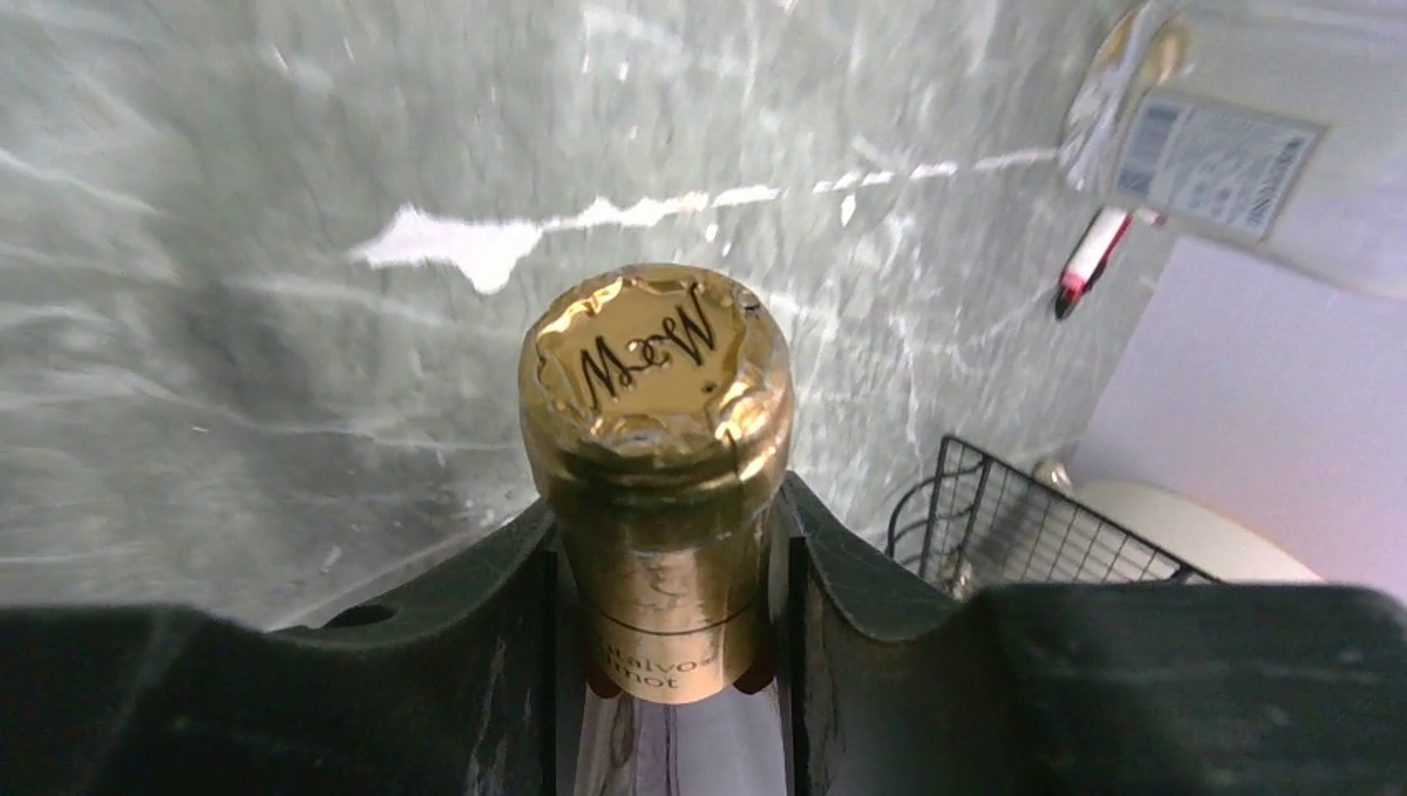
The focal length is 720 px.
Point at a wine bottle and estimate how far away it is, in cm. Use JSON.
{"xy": [656, 382], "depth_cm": 8.1}
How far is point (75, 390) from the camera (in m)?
0.112
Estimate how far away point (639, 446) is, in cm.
7.7
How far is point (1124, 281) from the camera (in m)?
0.499
